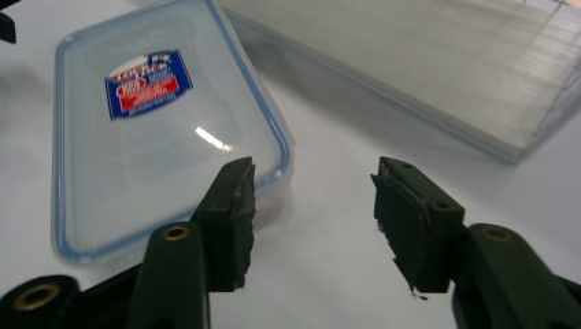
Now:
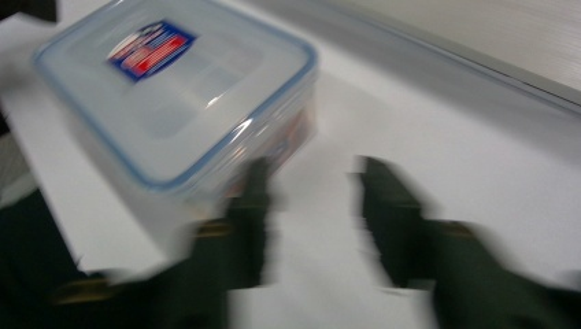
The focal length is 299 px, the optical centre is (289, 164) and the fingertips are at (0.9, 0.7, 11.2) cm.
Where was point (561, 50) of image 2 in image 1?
[477, 90]
